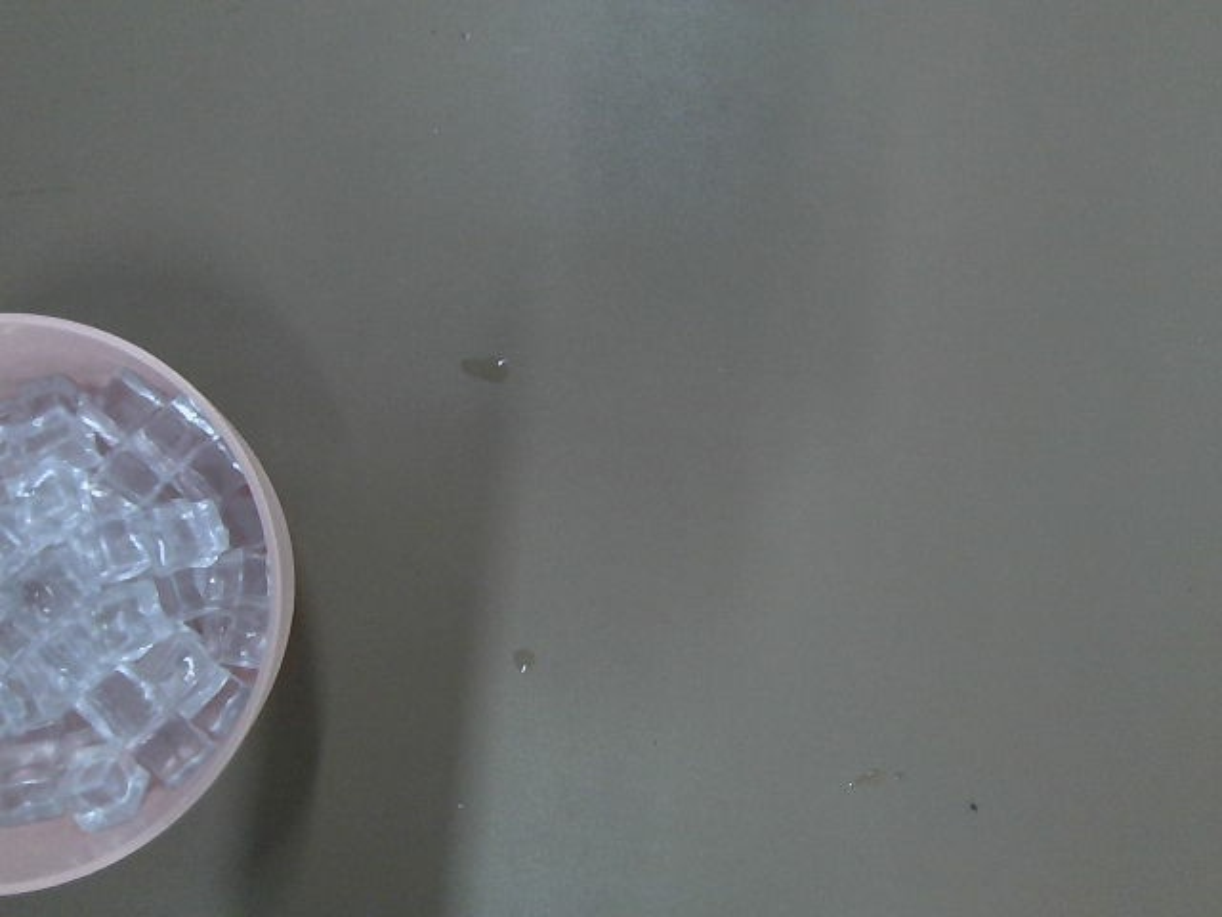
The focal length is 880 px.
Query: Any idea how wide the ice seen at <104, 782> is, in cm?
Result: About 3.2 cm.
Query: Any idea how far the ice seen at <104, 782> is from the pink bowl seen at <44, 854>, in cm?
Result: About 2.9 cm.
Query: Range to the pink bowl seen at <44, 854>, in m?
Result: About 0.311 m.
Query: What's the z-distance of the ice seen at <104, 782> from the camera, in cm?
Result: About 32.5 cm.
